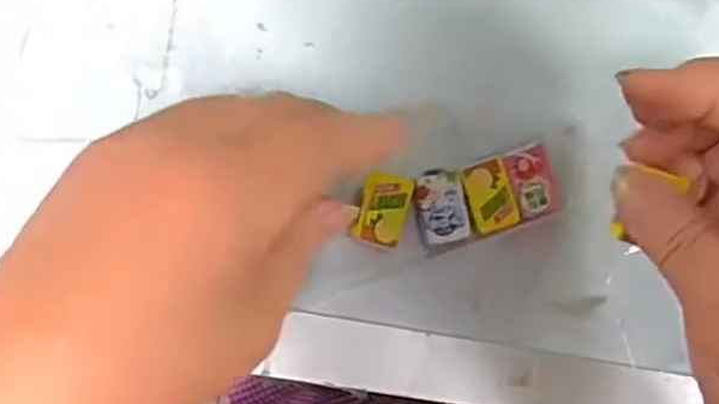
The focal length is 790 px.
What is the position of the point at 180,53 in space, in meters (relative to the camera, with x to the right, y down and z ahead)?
(-0.062, -0.052, 0.282)

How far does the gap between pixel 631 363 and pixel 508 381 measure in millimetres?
47

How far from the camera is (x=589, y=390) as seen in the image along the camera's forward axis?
0.949 ft

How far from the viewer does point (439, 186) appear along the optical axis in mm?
284

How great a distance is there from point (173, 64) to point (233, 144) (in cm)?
8.5

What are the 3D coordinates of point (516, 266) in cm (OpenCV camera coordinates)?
(6.0, 2.5, 29.9)

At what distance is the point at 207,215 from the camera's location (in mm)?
202

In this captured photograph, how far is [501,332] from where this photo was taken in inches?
11.57

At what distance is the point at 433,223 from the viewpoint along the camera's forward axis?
11.13 inches

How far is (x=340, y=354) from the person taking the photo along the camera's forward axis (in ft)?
0.93

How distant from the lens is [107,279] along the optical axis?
201 millimetres

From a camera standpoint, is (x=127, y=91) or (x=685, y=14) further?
(x=685, y=14)

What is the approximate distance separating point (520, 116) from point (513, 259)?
0.06 meters

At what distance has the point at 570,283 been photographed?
30.1 cm

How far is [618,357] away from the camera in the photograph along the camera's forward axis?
0.953ft

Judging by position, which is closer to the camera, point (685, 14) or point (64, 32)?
point (64, 32)

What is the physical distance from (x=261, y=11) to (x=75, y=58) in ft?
0.21

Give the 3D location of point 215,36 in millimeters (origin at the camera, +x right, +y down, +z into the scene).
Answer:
(-50, -58, 284)

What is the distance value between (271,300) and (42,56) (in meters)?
0.13

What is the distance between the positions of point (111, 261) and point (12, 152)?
0.314ft
